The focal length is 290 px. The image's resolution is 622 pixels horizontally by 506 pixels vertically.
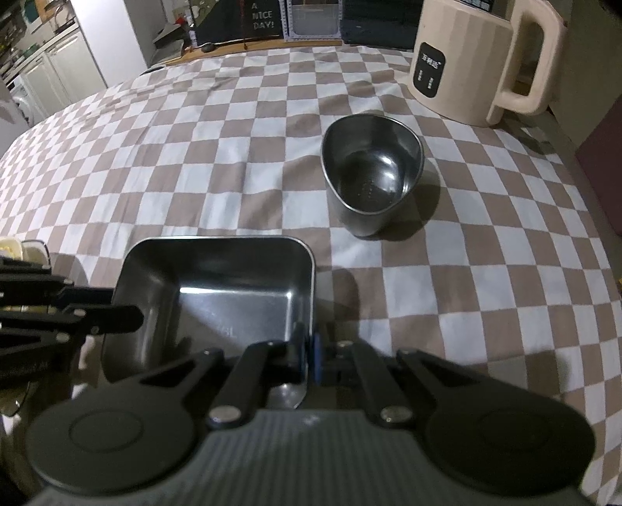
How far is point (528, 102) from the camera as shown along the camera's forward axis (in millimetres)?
209

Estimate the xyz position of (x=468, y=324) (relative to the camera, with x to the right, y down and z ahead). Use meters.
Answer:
(0.116, 0.045, 0.190)

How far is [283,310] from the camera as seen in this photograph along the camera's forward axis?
18.0cm

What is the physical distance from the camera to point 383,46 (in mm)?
1196

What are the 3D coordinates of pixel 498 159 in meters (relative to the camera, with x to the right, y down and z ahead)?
(0.215, -0.119, 0.265)

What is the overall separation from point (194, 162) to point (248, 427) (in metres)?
0.285

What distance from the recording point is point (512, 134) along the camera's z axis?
0.289 meters

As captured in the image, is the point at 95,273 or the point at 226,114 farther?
the point at 226,114

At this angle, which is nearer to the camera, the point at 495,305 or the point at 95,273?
the point at 495,305

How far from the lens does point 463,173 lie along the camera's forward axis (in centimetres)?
25.5

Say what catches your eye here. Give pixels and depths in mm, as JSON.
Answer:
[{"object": "cream electric kettle", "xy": [467, 66], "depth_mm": 230}, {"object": "round steel bowl", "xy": [371, 171], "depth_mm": 252}, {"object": "rectangular steel tray", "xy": [218, 296], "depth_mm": 187}]

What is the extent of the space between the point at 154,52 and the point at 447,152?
2341 mm

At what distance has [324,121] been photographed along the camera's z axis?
29.4 cm

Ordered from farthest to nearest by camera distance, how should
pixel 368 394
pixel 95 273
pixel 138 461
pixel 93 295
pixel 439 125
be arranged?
pixel 439 125, pixel 95 273, pixel 93 295, pixel 368 394, pixel 138 461

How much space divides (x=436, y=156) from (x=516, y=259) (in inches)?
5.16

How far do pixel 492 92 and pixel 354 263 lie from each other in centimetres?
27.0

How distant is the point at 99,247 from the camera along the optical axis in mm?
233

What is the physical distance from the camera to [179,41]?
4.975 ft
